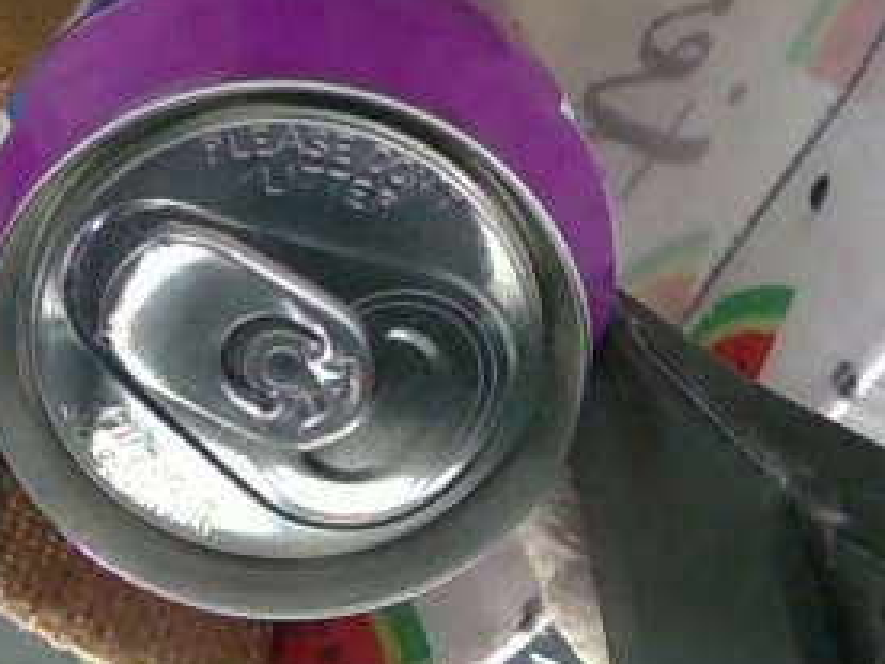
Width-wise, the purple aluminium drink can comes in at 62 mm.
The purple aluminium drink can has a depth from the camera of 107 mm.
